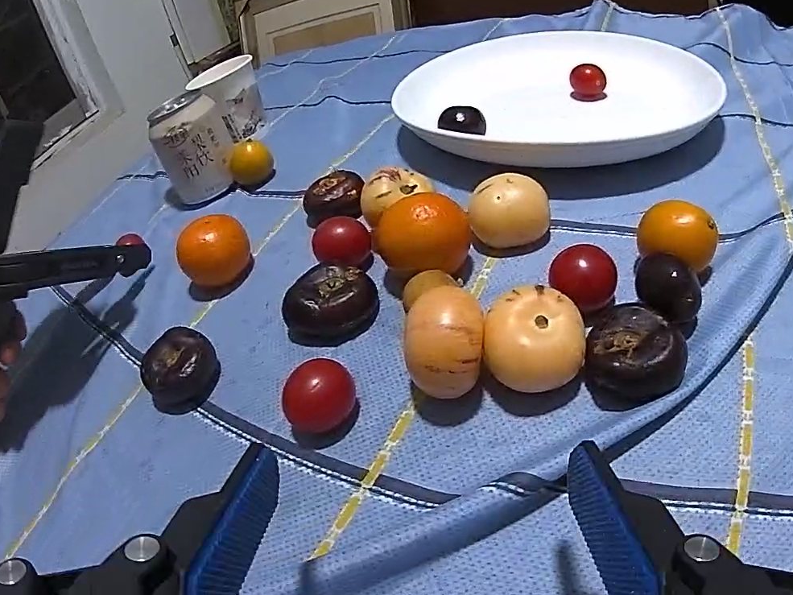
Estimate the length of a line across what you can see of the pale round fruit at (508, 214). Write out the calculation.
Actual size ≈ 3.8 cm
Edge pixels: (502, 174), (514, 246)
Size in pixels = √((514 − 502)² + (246 − 174)²) = 73 px
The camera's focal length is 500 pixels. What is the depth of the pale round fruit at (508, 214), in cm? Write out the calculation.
Distance = focal length × actual size / size in pixels = 500 × 3.8 / 73 = 26.0 cm
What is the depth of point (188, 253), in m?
0.273
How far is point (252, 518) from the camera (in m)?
0.095
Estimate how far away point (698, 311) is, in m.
0.183
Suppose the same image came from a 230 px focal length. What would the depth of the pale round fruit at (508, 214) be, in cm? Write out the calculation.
Distance = focal length × actual size / size in pixels = 230 × 3.8 / 73 = 12.0 cm
